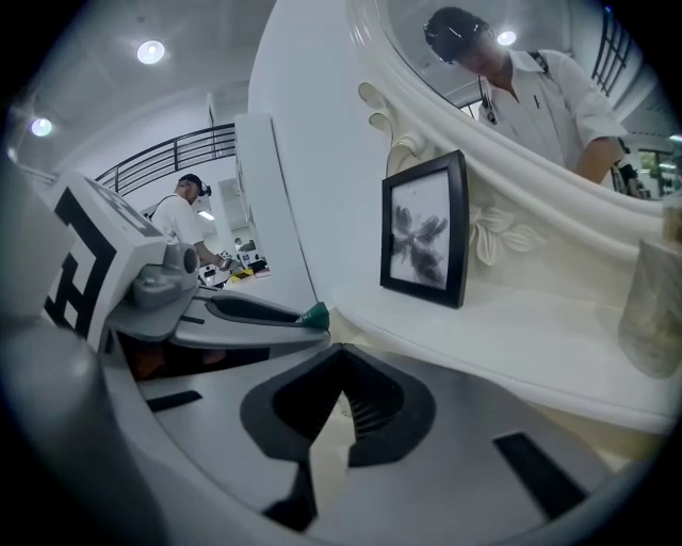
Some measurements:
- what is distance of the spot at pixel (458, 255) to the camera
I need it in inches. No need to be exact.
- 5 in.
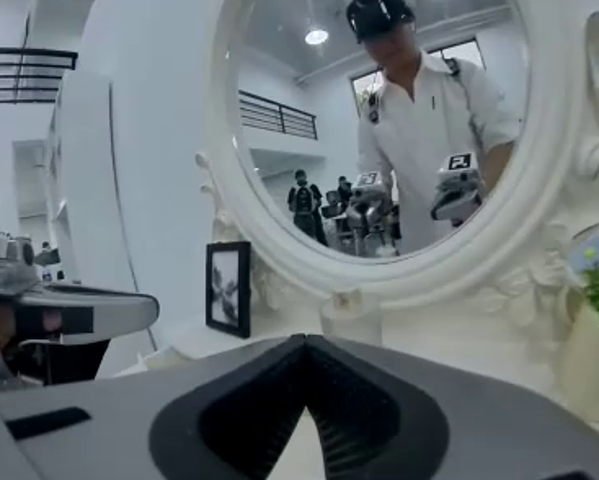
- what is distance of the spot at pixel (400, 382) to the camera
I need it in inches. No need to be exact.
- 3 in.
